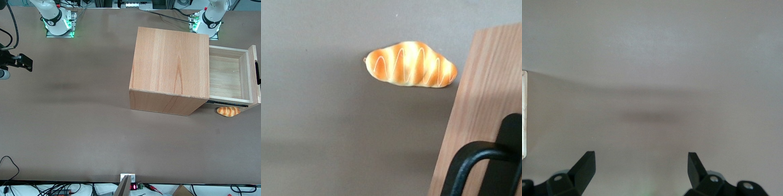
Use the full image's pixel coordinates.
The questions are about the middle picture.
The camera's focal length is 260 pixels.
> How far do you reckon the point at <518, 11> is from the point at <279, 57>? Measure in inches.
Somewhere around 14.2 inches.
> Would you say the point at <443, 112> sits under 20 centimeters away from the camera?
no
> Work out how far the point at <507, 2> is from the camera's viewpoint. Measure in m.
0.406 meters from the camera.
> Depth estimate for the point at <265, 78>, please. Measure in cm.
Looks like 36.1 centimeters.
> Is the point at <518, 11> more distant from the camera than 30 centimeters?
yes
